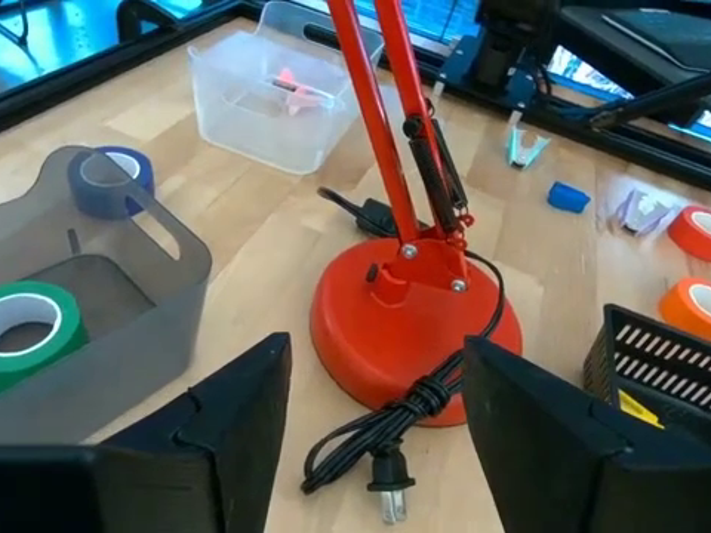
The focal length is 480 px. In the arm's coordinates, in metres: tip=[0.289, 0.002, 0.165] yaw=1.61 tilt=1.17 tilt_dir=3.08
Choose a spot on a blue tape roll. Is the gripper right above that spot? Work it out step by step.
Blue tape roll: at (111, 176)
Spot straight below the gripper: below the image
Error right in the image: about -0.120 m
Error up in the image: about 0.178 m
Image right, in the arm's axes = (cos(yaw), sin(yaw)) = (cos(1.61), sin(1.61)) = (-0.039, 0.999)
Image up, in the arm's axes = (-sin(yaw), cos(yaw)) = (-0.999, -0.039)
Move = error right * image right + error up * image up = -0.120 * (-0.039, 0.999) + 0.178 * (-0.999, -0.039) = (-0.173, -0.127) m
Target = tip + move = (0.289, 0.002) + (-0.173, -0.127) = (0.116, -0.125) m
Length of the move = sqrt((-0.173)^2 + (-0.127)^2) = 0.215 m
Lined up (within 0.02 m)? 0.215 >= 0.02, so no
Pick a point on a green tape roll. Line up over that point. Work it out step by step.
Green tape roll: at (11, 329)
Spot straight below the gripper: below the image
Error right in the image: about -0.161 m
Error up in the image: about 0.110 m
Image right, in the arm's axes = (cos(yaw), sin(yaw)) = (cos(1.61), sin(1.61)) = (-0.039, 0.999)
Image up, in the arm's axes = (-sin(yaw), cos(yaw)) = (-0.999, -0.039)
Move = error right * image right + error up * image up = -0.161 * (-0.039, 0.999) + 0.110 * (-0.999, -0.039) = (-0.104, -0.165) m
Target = tip + move = (0.289, 0.002) + (-0.104, -0.165) = (0.185, -0.163) m
Length of the move = sqrt((-0.104)^2 + (-0.165)^2) = 0.195 m
Already lined up (within 0.02 m)? 0.195 >= 0.02, so no
